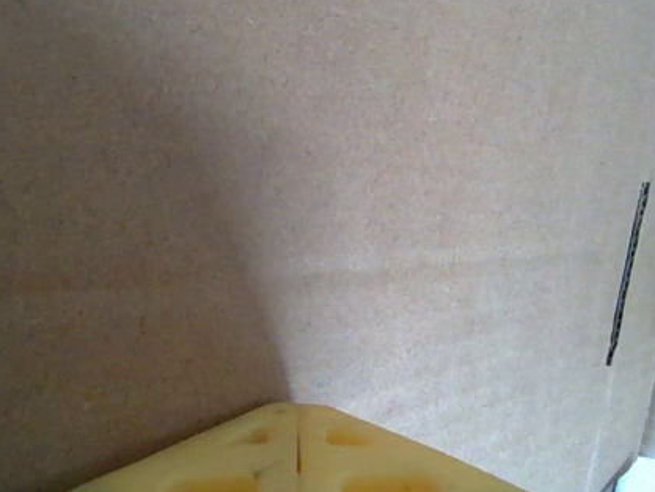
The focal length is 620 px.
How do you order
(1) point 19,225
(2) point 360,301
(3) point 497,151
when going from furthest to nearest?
(3) point 497,151
(2) point 360,301
(1) point 19,225

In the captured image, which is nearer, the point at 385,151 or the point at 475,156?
the point at 385,151

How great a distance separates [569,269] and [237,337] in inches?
4.45

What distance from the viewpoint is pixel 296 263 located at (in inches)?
3.62

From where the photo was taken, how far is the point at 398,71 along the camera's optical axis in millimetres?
100

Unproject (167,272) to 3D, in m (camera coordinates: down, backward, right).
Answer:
(0.003, -0.076, -0.020)

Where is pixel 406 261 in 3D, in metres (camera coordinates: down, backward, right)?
(0.003, -0.113, 0.014)

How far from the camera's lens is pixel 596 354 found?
203 millimetres

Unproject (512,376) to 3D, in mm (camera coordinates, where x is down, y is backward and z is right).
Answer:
(32, -158, 45)

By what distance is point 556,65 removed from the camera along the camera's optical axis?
14.1 cm

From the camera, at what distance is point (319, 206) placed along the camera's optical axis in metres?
0.093

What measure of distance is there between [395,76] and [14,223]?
62 mm

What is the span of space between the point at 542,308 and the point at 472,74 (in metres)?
0.073

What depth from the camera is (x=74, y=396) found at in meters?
0.071

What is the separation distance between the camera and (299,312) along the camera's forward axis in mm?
95

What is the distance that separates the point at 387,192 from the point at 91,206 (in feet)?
0.171

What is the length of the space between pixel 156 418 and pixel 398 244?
0.166 feet

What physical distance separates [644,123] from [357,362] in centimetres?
13.4

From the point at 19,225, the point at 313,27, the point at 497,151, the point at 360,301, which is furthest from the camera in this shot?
the point at 497,151

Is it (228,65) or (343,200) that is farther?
(343,200)

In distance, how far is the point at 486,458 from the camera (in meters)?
0.158

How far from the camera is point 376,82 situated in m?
0.096

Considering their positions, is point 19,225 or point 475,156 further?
point 475,156
